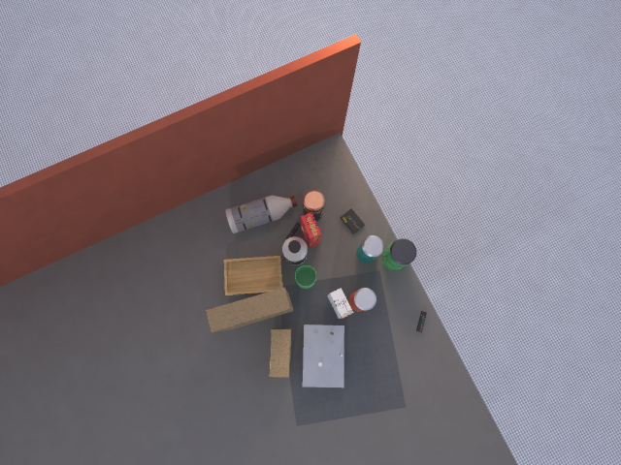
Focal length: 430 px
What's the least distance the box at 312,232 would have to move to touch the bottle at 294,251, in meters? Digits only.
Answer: 0.009
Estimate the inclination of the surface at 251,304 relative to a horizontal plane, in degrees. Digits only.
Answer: 0
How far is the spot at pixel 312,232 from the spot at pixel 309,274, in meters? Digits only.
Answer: 0.170
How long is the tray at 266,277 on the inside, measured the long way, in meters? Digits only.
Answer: 0.138
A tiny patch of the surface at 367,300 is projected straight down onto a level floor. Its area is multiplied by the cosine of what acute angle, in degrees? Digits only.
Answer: 0
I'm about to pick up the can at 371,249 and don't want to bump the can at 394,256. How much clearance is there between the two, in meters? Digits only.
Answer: 0.017
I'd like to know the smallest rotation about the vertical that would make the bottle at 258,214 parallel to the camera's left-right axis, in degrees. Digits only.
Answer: 18
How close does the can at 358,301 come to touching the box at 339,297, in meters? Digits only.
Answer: 0.012
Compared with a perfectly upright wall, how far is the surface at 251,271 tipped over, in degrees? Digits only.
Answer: 90
